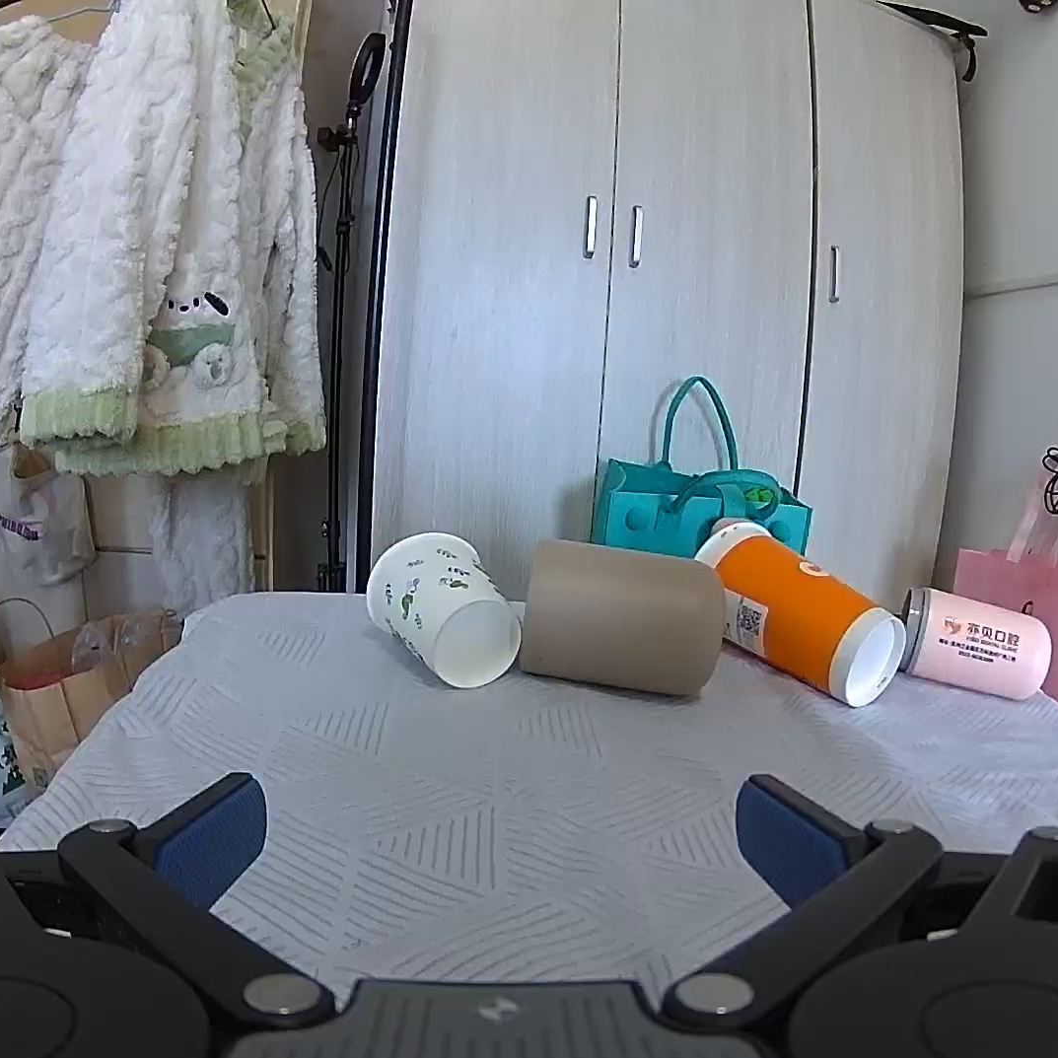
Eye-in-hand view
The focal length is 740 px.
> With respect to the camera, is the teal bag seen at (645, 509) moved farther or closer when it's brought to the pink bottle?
closer
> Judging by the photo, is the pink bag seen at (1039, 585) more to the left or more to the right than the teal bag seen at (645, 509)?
right
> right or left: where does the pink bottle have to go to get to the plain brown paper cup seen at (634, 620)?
left
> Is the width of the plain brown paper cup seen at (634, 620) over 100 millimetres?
no
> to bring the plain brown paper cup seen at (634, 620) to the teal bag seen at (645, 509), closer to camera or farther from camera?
farther
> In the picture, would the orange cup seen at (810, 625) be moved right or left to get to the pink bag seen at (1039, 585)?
right
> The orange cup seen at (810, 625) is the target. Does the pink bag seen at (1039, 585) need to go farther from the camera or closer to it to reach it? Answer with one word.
closer
